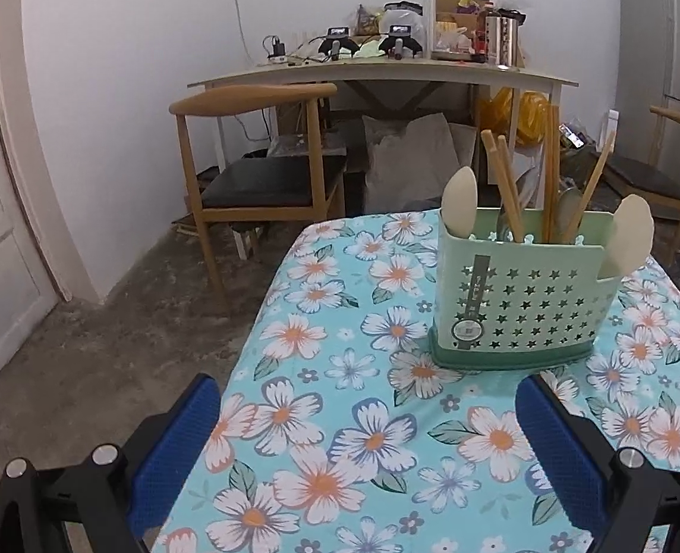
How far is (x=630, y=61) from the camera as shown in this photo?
4.505 ft

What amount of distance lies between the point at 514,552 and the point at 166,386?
0.985 meters

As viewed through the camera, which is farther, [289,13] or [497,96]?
[289,13]

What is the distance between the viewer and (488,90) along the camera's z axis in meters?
1.674

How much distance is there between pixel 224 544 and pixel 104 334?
1202 millimetres

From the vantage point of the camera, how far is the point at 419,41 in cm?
125.9

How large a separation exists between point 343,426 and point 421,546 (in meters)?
0.119

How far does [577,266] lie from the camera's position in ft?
0.816

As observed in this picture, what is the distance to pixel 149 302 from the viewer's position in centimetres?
125.5

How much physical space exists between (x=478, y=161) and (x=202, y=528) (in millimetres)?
1793

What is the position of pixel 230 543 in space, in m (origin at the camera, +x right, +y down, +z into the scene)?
(-0.081, 0.188, 0.201)

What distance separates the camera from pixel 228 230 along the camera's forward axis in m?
1.665

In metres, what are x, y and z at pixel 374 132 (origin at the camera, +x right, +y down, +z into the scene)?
(0.149, -0.642, 1.539)

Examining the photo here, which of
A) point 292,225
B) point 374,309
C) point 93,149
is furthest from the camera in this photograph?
point 292,225

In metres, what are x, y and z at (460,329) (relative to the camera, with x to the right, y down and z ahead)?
(0.106, 0.047, 0.307)

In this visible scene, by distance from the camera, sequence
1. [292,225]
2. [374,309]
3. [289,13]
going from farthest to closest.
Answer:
1. [289,13]
2. [292,225]
3. [374,309]

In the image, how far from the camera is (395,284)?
436mm

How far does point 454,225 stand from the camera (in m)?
0.265

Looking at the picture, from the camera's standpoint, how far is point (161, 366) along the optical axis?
3.256 ft

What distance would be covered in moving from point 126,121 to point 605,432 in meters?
1.780

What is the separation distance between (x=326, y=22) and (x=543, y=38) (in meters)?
1.346

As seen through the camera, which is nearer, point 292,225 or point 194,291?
point 194,291

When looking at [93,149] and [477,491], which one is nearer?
[477,491]
